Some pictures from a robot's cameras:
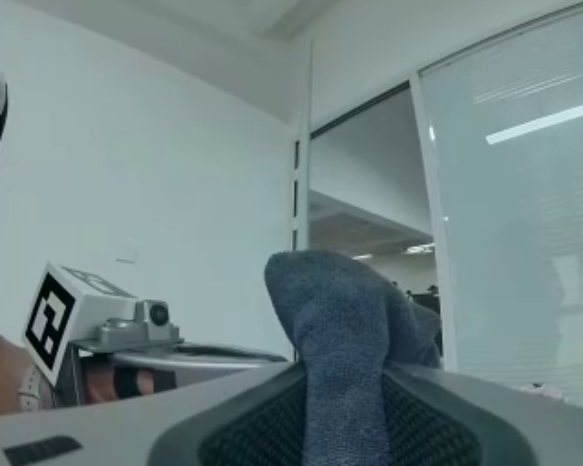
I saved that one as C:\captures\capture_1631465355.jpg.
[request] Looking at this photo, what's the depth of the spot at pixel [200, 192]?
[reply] 1.44 m.
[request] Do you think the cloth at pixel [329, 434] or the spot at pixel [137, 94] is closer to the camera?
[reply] The cloth at pixel [329, 434].
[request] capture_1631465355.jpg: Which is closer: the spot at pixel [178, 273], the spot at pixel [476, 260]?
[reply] The spot at pixel [476, 260].
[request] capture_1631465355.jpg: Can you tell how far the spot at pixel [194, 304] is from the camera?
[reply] 1.32 m.
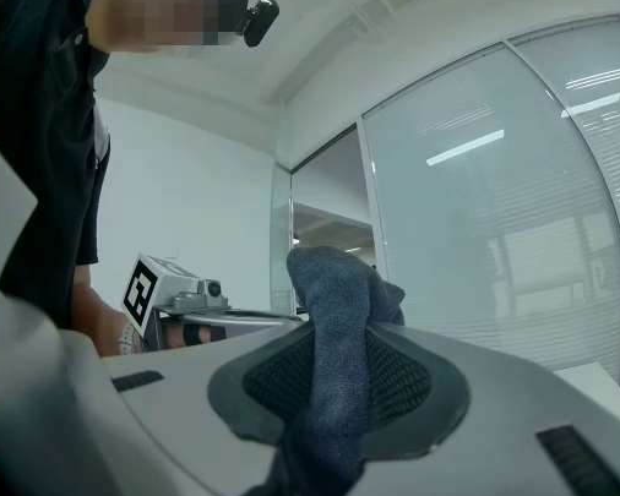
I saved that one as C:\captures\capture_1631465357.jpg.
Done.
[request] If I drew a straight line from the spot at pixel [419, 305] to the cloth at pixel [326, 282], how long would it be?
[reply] 0.87 m.
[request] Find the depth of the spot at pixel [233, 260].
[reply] 1.40 m.
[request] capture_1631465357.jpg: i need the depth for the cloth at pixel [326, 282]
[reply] 0.10 m.
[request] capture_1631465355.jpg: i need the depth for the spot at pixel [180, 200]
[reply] 1.37 m.
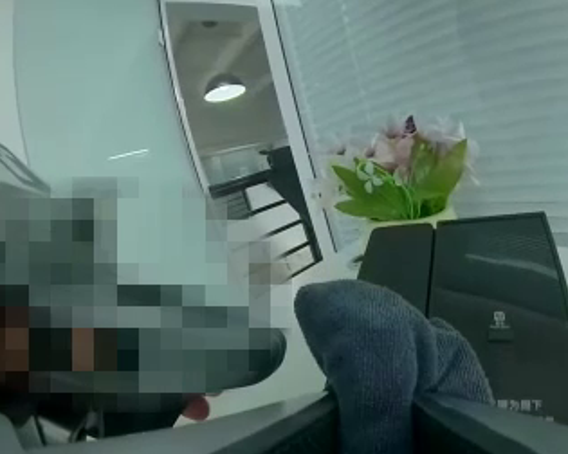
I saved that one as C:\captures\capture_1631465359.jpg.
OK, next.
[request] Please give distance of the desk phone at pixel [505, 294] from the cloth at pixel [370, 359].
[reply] 0.08 m.
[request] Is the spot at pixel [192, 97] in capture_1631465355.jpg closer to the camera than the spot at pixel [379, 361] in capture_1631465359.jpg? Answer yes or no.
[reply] No.
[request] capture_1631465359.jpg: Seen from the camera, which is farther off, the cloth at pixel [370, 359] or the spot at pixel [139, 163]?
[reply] The spot at pixel [139, 163].
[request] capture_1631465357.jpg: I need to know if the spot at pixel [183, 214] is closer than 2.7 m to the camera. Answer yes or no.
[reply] Yes.
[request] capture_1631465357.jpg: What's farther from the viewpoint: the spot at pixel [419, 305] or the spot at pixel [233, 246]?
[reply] The spot at pixel [233, 246].
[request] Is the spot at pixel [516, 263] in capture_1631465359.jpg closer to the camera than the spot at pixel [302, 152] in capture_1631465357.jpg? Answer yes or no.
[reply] Yes.
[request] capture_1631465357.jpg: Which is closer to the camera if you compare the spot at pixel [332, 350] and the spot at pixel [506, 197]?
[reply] The spot at pixel [332, 350].
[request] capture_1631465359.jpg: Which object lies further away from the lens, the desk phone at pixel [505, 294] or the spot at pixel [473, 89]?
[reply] The spot at pixel [473, 89].
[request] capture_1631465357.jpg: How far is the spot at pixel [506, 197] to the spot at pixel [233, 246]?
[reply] 1.67 m.
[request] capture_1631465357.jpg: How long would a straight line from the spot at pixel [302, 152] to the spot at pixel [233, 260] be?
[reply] 1.11 m.
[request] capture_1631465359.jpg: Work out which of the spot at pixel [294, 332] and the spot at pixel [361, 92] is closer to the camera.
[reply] The spot at pixel [294, 332].
